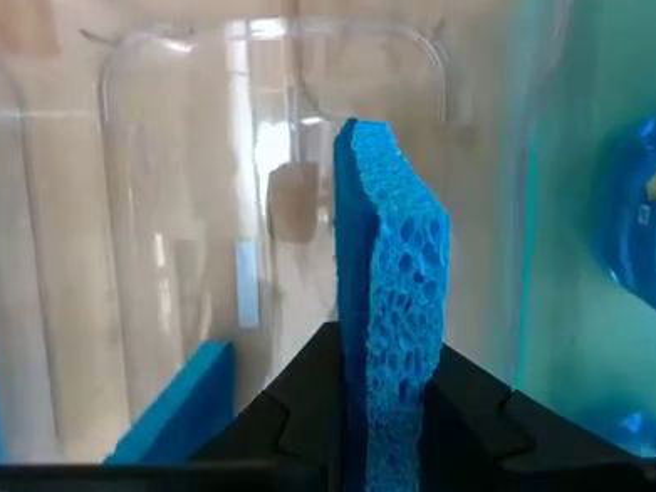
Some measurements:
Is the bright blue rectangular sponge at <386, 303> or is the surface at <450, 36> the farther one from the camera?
The surface at <450, 36>
